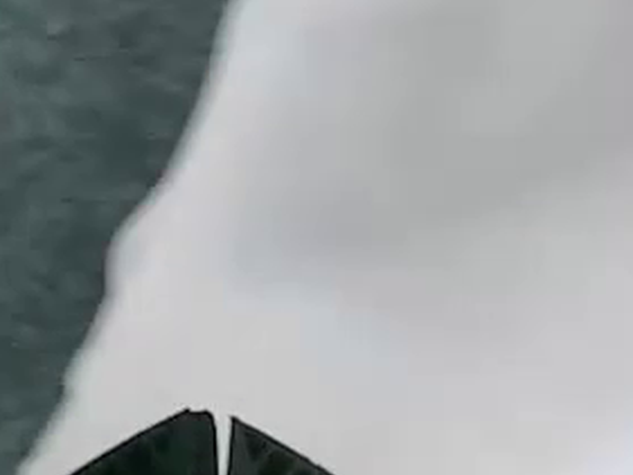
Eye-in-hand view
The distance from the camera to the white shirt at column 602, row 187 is 20 centimetres.
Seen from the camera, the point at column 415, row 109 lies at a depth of 19 centimetres.
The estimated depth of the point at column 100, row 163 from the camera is 19 centimetres.
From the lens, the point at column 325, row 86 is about 19 centimetres away.
